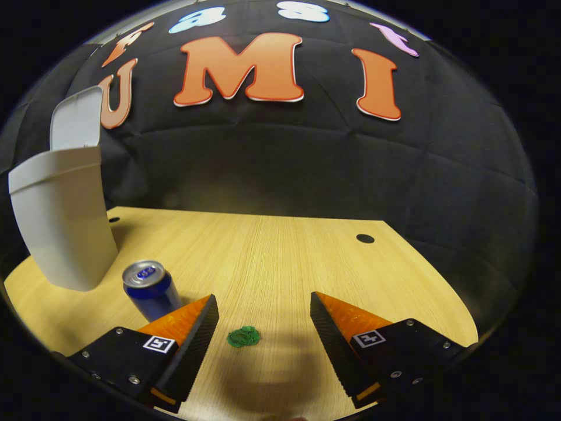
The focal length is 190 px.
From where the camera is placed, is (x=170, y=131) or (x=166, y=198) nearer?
(x=170, y=131)

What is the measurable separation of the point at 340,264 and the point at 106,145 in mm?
830

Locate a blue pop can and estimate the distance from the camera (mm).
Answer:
(152, 290), 128 mm

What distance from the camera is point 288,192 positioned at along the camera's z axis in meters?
0.540

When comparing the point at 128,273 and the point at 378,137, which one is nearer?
the point at 128,273

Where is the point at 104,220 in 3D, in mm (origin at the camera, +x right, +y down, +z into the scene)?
(-347, 20, 247)

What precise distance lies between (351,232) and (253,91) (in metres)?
0.504

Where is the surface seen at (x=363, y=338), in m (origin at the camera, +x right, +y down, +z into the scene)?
(0.044, 0.070, 0.065)

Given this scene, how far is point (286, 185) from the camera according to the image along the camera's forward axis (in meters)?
0.529

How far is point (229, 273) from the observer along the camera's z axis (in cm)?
29.9

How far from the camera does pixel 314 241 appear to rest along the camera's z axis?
43.5 centimetres

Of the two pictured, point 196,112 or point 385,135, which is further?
point 385,135

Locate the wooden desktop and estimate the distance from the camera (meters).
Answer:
(291, 257), 0.364 meters

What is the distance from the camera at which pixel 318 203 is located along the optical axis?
56.1cm

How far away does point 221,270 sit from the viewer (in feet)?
0.993

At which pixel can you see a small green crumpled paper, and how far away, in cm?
(243, 336), 17.2 cm

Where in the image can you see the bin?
(63, 234)

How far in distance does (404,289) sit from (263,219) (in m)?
0.419

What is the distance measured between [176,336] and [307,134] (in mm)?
515

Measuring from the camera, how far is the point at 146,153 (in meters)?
0.452

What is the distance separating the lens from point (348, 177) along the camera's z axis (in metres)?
0.522
